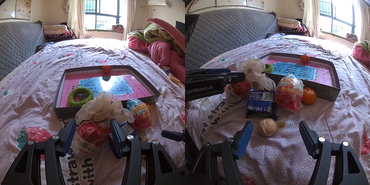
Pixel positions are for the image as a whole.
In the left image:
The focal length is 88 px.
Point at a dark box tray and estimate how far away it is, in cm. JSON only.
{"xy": [142, 79], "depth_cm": 30.1}
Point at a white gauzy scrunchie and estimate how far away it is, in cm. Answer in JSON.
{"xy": [103, 108], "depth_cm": 13.1}
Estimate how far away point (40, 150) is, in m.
0.06
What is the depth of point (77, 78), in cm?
34.5
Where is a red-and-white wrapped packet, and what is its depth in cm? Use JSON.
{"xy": [91, 136], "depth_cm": 12.3}
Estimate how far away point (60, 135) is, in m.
0.08
